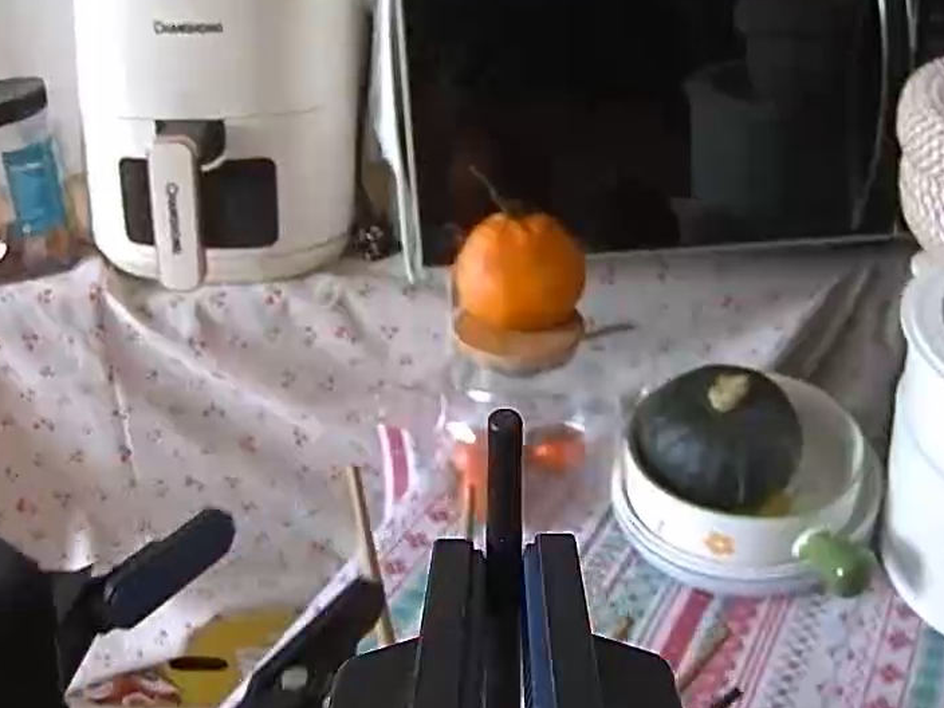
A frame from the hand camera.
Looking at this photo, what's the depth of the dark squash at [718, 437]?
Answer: That's 0.574m.
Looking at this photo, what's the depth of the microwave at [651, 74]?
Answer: That's 0.687m.
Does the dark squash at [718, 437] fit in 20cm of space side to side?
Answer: yes
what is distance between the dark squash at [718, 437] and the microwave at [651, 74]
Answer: I get 0.271m.
